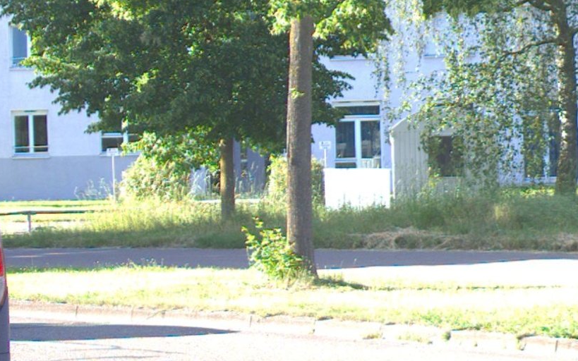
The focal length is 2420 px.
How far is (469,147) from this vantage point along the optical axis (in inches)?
1899

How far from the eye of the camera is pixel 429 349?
61.7ft

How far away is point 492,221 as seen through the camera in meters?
33.6

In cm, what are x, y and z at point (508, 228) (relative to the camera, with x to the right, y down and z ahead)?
(299, 66, 3287)

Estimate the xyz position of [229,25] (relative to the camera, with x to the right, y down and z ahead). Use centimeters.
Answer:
(-98, -253, 3988)

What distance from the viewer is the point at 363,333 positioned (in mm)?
20738

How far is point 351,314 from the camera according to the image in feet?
70.1

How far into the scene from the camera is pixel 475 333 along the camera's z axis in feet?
64.2

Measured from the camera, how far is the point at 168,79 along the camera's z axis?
1657 inches

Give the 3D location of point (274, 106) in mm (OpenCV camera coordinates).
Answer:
(-231, -1170, 38797)

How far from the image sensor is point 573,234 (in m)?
31.7

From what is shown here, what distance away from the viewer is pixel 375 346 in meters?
19.4
